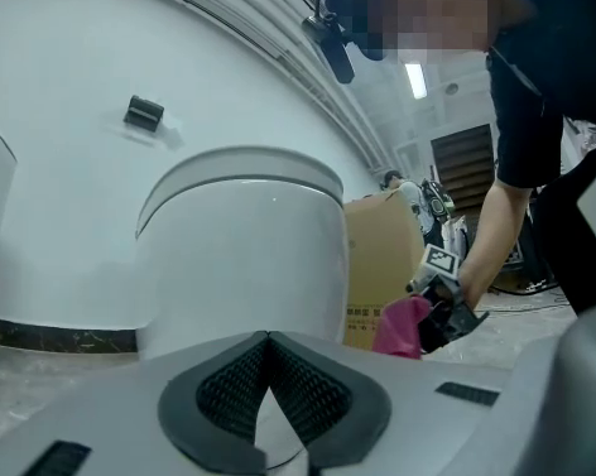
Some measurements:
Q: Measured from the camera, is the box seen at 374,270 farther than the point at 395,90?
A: No.
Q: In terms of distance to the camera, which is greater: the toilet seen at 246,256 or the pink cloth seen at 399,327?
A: the pink cloth
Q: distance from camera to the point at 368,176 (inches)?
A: It's 133.5 inches away.
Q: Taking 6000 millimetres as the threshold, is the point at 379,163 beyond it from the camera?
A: No.
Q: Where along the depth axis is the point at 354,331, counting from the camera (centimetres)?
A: 70.3 centimetres, roughly.
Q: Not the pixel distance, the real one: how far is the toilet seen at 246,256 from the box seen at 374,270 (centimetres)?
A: Just about 62.3 centimetres.
